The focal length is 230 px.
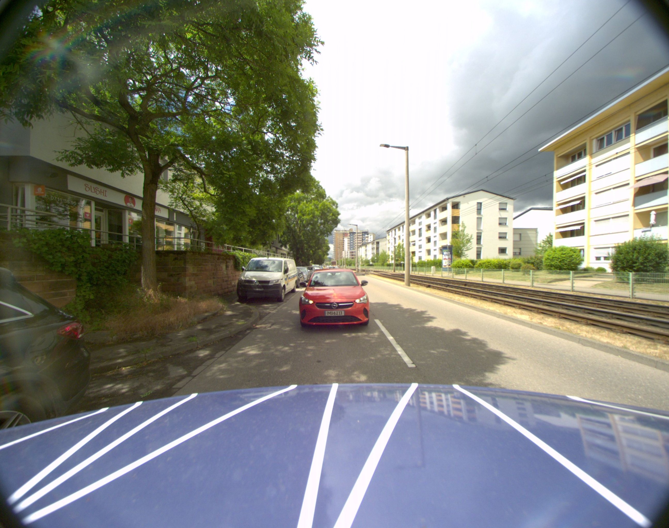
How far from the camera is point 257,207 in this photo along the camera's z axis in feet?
18.2

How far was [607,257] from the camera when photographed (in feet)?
45.4

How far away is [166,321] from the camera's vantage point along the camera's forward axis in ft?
16.7

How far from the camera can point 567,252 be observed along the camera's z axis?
20.8 metres

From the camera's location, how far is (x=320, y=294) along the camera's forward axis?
5926 millimetres

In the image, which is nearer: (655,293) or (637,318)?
(637,318)

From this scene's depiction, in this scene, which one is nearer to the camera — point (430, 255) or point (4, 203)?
point (4, 203)

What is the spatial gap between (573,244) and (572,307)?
21806 millimetres

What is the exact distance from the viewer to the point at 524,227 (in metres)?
47.7

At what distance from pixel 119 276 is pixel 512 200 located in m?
54.1

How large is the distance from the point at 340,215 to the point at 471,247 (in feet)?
86.9

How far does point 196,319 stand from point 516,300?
1263 centimetres

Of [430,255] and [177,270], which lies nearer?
[177,270]

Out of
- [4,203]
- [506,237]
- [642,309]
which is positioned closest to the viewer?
[4,203]

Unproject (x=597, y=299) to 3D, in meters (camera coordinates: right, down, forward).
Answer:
(12.19, 1.52, 10.94)

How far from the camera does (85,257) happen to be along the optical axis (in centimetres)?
444

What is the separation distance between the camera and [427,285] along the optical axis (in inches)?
672

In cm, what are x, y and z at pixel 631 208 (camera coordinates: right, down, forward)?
(2419, -476, 1918)

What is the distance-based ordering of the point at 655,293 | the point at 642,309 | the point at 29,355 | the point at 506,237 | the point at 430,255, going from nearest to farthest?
the point at 29,355
the point at 642,309
the point at 655,293
the point at 506,237
the point at 430,255

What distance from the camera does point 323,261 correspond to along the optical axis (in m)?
70.0

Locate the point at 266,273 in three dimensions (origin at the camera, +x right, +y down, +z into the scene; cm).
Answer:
(-298, 29, 1012)

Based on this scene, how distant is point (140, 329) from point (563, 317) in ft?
35.7

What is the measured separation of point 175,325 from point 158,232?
417 inches
